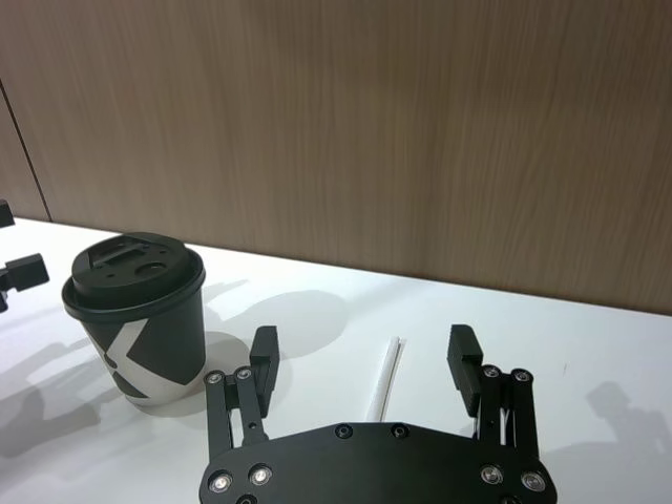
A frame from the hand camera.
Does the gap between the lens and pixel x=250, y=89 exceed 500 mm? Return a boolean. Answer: False
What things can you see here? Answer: A lidded paper cup, a thin white stick that looks like a wrapped straw, a black gripper, part of another black device at the left edge, a white table and a wood-grain panel.
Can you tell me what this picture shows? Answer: An open black robot gripper reaches over a white tabletop toward a thin white stick, with a dark lidded cup to the left and a wood-grain panel behind.
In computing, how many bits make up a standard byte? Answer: Eight bits
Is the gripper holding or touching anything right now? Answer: No, its jaws are open and empty.
